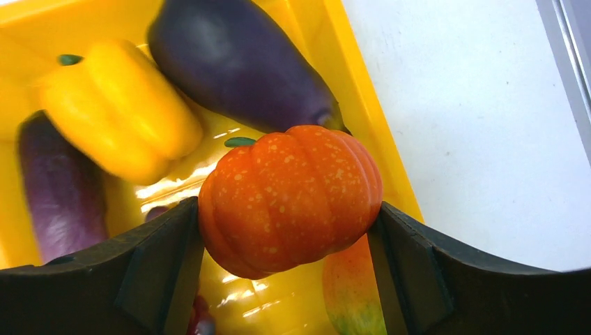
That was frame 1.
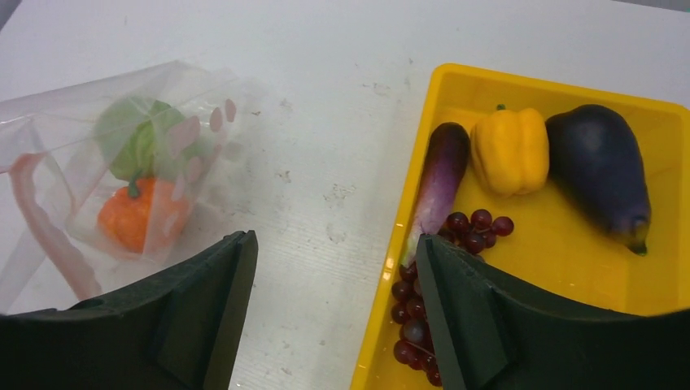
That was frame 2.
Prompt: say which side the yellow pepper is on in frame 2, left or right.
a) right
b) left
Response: a

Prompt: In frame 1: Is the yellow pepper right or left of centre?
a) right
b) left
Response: b

